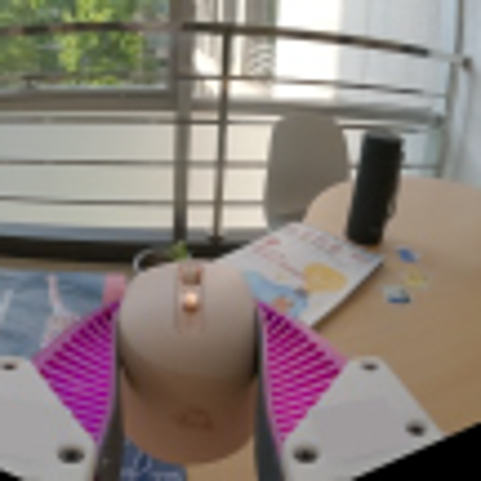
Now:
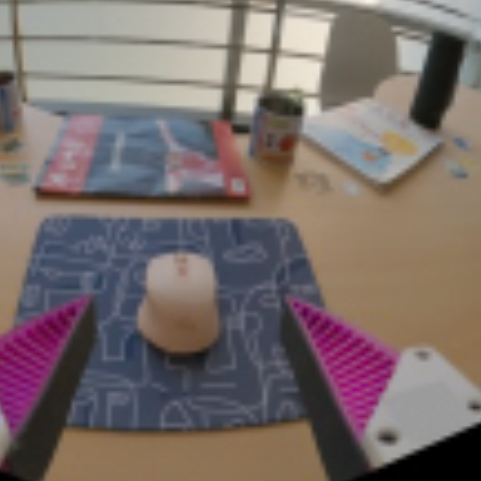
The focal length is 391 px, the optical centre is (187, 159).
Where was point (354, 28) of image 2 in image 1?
[295, 131]
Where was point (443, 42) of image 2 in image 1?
[375, 148]
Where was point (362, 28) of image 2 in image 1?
[304, 130]
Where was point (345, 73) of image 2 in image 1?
[289, 180]
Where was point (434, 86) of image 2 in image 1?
[369, 199]
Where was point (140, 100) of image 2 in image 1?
[90, 221]
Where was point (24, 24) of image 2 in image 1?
out of view
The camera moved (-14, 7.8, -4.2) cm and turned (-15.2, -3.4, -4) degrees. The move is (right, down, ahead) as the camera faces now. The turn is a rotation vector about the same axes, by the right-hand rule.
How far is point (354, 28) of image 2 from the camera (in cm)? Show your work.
In image 1: (295, 131)
Lens distortion: too large to triangulate
Estimated depth ≈ 139.4 cm
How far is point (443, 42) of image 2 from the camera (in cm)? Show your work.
In image 1: (375, 148)
Lens distortion: too large to triangulate
Estimated depth ≈ 64.5 cm
